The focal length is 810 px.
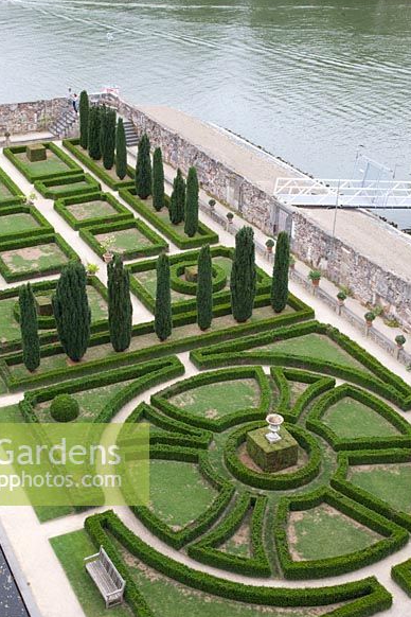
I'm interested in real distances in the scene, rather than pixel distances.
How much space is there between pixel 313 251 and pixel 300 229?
4.05 ft

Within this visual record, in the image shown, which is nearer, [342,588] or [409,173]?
[342,588]

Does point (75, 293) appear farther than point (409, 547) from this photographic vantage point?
Yes

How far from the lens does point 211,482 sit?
2443 cm

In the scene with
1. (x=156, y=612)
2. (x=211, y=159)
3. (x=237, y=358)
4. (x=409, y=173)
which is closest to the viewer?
(x=156, y=612)

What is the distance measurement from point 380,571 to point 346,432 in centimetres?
595

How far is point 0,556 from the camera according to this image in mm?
21754

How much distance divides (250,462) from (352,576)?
4.93 metres

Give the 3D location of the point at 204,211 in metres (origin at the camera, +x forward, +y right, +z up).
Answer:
(42.22, -0.03, 5.06)

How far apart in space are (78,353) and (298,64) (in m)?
50.7

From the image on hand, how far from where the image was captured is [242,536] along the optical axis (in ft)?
74.6

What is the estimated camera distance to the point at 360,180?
43.6 meters

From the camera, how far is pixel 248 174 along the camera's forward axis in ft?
146

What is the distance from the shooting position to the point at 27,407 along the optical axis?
26851 mm

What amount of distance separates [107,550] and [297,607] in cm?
501

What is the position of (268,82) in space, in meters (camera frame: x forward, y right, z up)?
(67.65, 5.31, 19.01)

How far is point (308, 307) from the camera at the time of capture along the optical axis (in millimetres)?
33237

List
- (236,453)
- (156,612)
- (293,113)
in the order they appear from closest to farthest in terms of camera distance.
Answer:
(156,612)
(236,453)
(293,113)

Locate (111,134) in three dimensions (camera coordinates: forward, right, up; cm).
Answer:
(4636, -541, 1006)

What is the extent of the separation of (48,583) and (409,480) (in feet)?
36.3

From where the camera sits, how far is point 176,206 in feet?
132

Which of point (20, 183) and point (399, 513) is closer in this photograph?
point (399, 513)

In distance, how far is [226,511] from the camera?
2348cm
